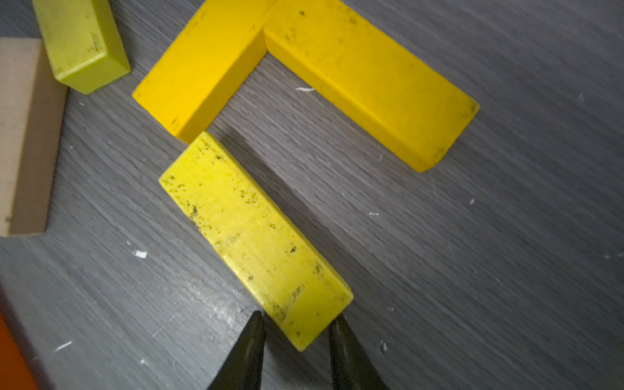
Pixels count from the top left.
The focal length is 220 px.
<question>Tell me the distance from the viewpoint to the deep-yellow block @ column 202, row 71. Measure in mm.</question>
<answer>96mm.</answer>
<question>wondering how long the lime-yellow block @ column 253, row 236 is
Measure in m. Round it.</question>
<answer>0.09m.</answer>
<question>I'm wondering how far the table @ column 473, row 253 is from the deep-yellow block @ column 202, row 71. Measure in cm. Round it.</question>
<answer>14cm.</answer>
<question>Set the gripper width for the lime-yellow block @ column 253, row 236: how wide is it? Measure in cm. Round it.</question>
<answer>3cm.</answer>
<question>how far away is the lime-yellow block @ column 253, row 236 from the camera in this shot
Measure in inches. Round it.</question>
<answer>3in.</answer>
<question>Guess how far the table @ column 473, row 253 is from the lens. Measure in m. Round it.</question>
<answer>0.09m.</answer>
